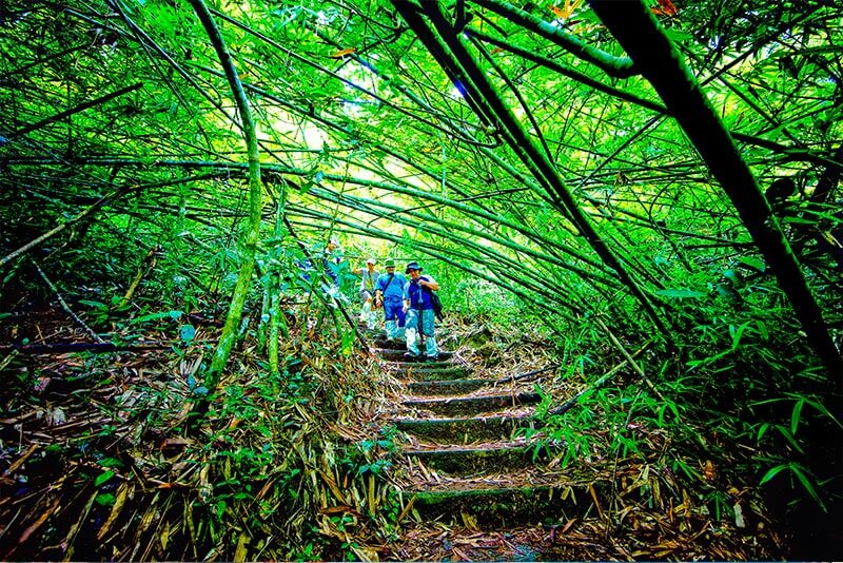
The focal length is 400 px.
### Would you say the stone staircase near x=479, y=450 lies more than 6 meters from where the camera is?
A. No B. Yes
A. No

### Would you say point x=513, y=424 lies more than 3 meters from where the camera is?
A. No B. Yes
B. Yes

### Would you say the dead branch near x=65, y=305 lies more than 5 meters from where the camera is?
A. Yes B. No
B. No

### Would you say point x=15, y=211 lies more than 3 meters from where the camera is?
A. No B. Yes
B. Yes

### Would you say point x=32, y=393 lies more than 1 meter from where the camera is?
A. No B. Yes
B. Yes

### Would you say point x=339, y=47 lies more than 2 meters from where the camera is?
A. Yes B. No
A. Yes

